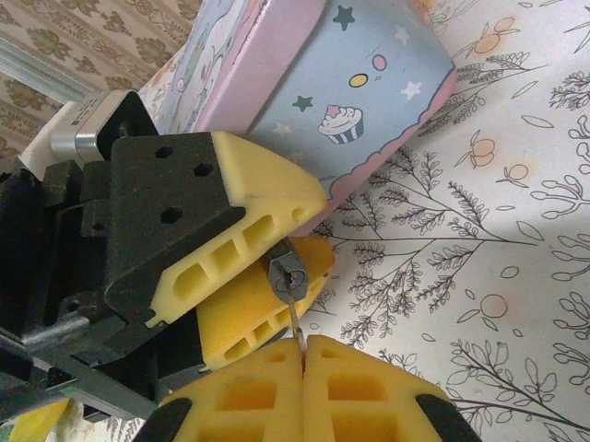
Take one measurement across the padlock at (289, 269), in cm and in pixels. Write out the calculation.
Physical size ≈ 1.3 cm
Edge pixels: (269, 280), (303, 263)
Apparent size = √((303 − 269)² + (280 − 263)²) = 38 px
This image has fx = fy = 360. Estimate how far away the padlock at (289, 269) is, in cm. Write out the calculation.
Distance = focal length × physical size ÷ apparent size = 360 × 1.3 ÷ 38 = 12.3 cm
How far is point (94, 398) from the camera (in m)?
0.106
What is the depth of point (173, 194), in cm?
9.6
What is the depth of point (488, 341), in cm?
12.9
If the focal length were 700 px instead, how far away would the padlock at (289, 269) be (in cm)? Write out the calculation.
Distance = focal length × physical size ÷ apparent size = 700 × 1.3 ÷ 38 = 23.9 cm
